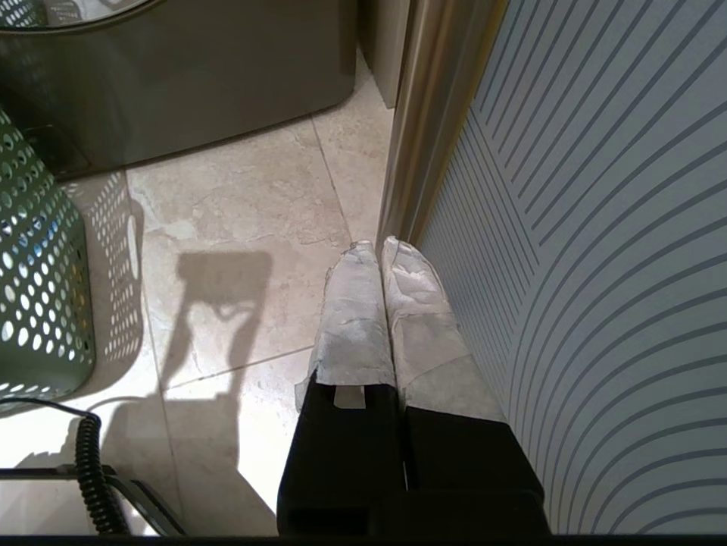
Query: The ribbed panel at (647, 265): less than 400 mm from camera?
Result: yep
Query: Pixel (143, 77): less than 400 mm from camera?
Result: nope
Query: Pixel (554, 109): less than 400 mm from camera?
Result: yep
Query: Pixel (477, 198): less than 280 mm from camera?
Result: nope
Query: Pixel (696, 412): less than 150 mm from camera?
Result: nope
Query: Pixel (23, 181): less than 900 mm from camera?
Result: yep
